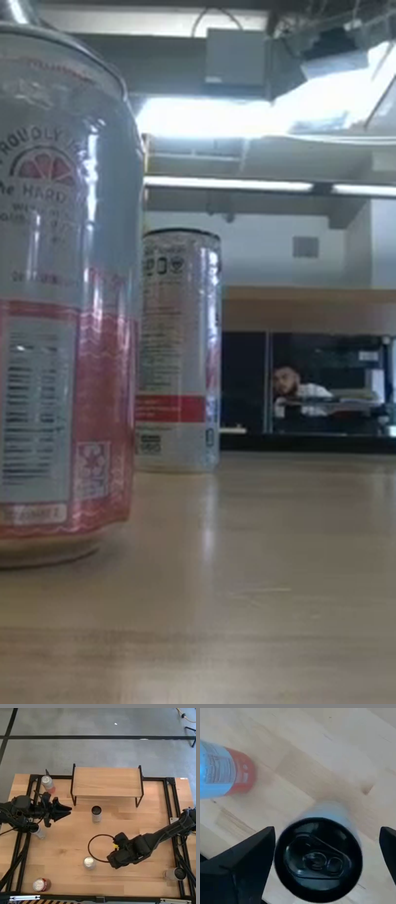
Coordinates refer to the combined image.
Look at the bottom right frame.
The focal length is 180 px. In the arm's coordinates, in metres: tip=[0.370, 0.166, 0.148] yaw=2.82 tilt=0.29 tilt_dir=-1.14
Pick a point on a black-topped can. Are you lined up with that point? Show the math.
Black-topped can: at (318, 857)
Going straight down, the gripper lands at: (331, 836)
Offset right in the image ≈ -0.006 m
Offset up in the image ≈ -0.013 m
Image right, in the arm's axes = (cos(yaw), sin(yaw)) = (cos(2.82), sin(2.82)) = (-0.949, 0.316)
Image up, in the arm's axes = (-sin(yaw), cos(yaw)) = (-0.316, -0.949)
Move = offset right · image right + offset up · image up = -0.006 · (-0.949, 0.316) + (-0.013) · (-0.316, -0.949) = (0.010, 0.010) m
Target = tip + move = (0.370, 0.166) + (0.010, 0.010) = (0.380, 0.176) m
Distance to move = √(0.010² + 0.010²) = 0.014 m
Lined up (within 0.02 m)? 0.014 < 0.02, so yes
